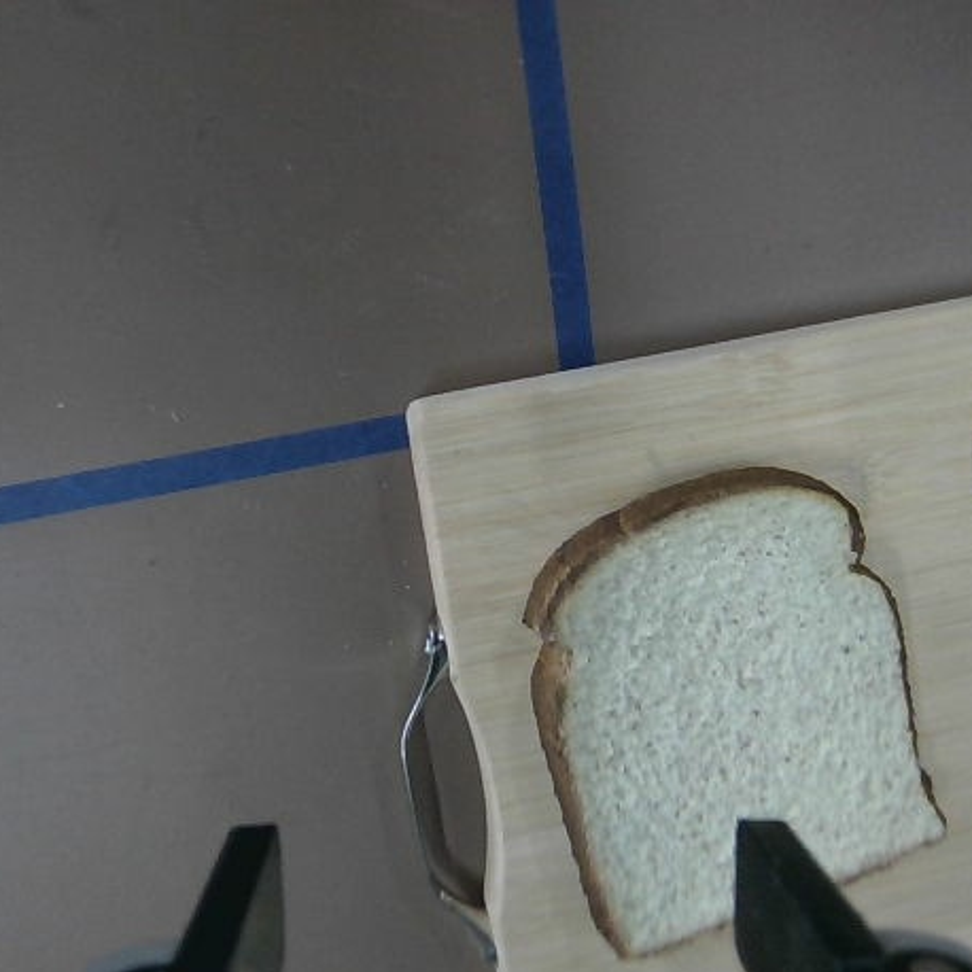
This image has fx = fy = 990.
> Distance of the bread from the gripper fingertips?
around 5.3 in
